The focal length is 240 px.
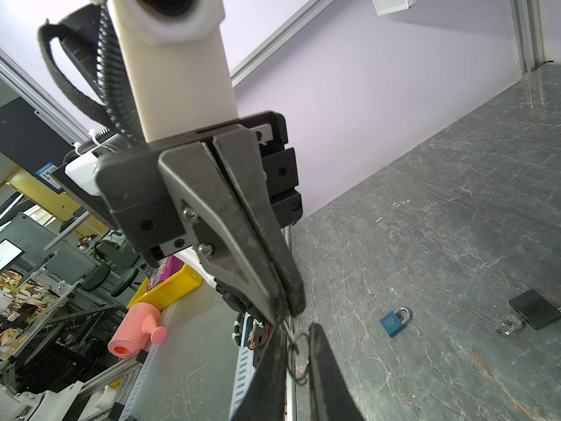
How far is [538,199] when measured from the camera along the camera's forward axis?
1.033 feet

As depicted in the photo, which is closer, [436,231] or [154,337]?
[436,231]

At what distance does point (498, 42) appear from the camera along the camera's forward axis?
51.6cm

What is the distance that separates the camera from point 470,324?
0.278 metres

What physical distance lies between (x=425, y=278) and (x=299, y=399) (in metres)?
0.253

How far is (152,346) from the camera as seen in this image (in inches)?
29.40

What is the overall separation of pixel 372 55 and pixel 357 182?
310mm

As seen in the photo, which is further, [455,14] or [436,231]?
[455,14]

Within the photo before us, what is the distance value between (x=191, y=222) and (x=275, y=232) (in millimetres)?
49

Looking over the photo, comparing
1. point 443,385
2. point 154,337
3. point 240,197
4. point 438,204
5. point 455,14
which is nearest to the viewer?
point 240,197

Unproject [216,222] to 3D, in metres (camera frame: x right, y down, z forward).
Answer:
(-0.024, 0.004, 0.091)

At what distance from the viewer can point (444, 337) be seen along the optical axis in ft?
0.944

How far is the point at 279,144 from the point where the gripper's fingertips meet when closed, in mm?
105

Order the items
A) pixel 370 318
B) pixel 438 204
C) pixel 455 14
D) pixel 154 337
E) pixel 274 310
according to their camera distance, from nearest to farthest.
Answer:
1. pixel 274 310
2. pixel 370 318
3. pixel 438 204
4. pixel 455 14
5. pixel 154 337

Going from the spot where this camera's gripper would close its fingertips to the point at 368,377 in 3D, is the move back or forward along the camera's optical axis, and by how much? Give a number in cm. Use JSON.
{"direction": "forward", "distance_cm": 22.0}

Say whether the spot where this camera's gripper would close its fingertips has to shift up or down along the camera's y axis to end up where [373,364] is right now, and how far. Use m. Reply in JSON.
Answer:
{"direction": "down", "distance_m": 0.150}

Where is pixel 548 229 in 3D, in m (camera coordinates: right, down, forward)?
(0.352, 0.023, 0.286)

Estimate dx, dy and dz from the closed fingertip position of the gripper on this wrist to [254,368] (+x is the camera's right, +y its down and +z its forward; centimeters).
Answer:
(-5.2, 22.5, 35.2)

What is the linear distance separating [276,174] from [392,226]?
15.13 inches

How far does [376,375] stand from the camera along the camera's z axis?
0.310 meters

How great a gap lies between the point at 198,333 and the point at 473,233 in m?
0.645

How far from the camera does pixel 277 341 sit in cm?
8.2

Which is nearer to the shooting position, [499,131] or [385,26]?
[499,131]

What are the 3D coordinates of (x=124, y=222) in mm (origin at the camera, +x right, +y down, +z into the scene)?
(-75, 5, 121)

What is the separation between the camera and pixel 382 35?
0.522 meters

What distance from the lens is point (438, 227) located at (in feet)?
1.283

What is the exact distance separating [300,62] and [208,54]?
0.528m
